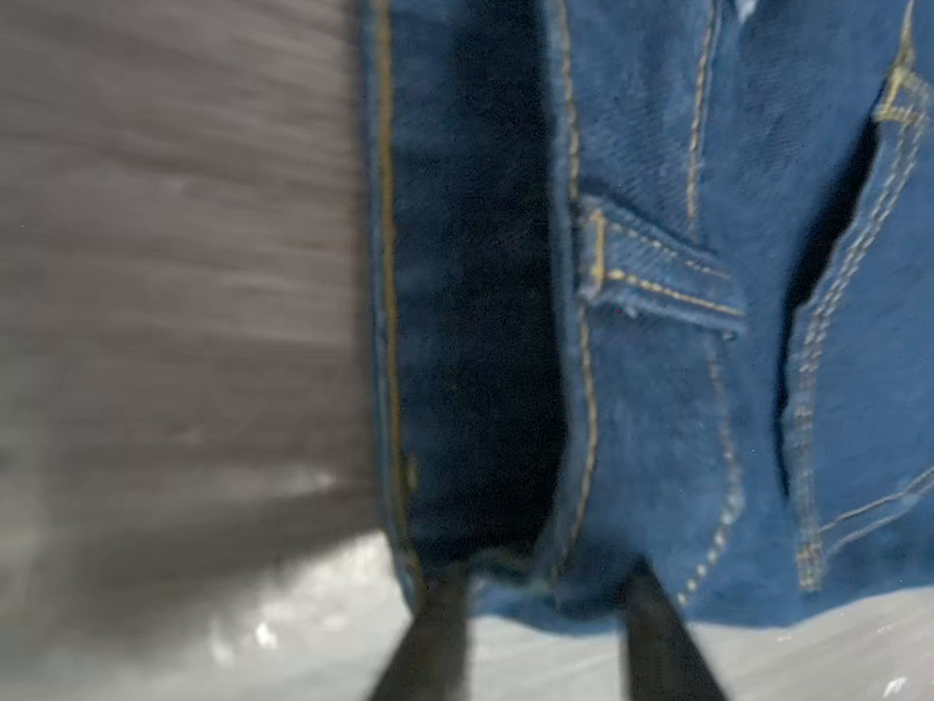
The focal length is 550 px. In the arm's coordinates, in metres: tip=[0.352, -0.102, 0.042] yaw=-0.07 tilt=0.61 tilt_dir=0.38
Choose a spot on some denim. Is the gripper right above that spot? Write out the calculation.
Denim: pixel (776, 345)
Going straight down, the gripper lands at: (532, 603)
Offset right in the image ≈ 0.075 m
Offset up in the image ≈ 0.029 m
Image right, in the arm's axes = (cos(yaw), sin(yaw)) = (cos(-0.07), sin(-0.07)) = (0.998, -0.070)
Image up, in the arm's axes = (-sin(yaw), cos(yaw)) = (0.070, 0.998)
Move = offset right * image right + offset up * image up = 0.075 * (0.998, -0.070) + 0.029 * (0.070, 0.998) = (0.077, 0.024) m
Target = tip + move = (0.352, -0.102) + (0.077, 0.024) = (0.429, -0.078) m
Distance to move = sqrt(0.077^2 + 0.024^2) = 0.081 m
Lined up (within 0.02 m)? 0.081 >= 0.02, so no
